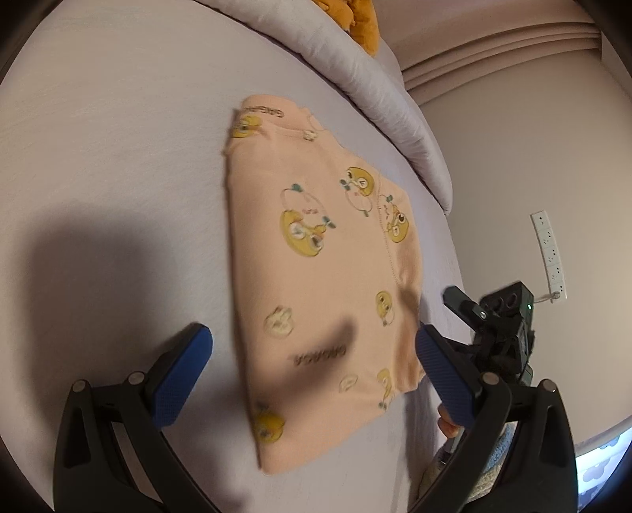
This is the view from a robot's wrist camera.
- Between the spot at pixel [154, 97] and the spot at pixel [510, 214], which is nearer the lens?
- The spot at pixel [154, 97]
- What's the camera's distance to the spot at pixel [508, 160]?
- 0.805 meters
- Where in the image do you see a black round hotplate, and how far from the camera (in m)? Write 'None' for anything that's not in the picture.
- None
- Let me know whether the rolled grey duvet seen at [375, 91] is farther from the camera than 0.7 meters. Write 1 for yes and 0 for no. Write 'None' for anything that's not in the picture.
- 0
